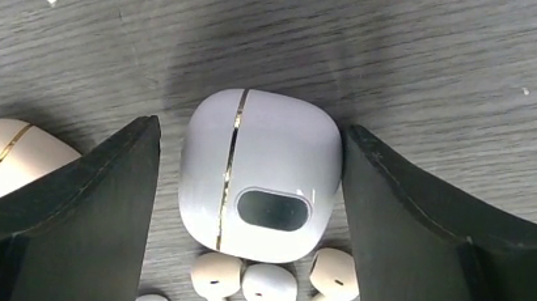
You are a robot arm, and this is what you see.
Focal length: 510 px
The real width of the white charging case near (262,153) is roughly 4.3 cm.
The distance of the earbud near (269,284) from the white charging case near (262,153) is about 6.3 cm.
